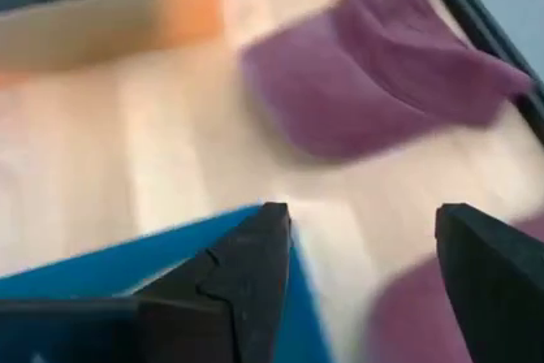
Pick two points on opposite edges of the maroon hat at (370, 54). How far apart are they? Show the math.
Real size ~ 11.7 cm
Opposite edges: (337, 3), (422, 133)
Size in pixels = sqrt((422 - 337)**2 + (133 - 3)**2) = 155 px
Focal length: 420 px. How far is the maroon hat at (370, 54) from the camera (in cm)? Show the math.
Distance = focal length * real size / size in pixels = 420 * 11.7 / 155 = 31.7 cm
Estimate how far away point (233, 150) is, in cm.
31.5
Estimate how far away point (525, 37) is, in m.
1.562
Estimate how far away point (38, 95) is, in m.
0.335
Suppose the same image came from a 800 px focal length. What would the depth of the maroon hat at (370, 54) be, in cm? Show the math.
Distance = focal length * real size / size in pixels = 800 * 11.7 / 155 = 60.4 cm
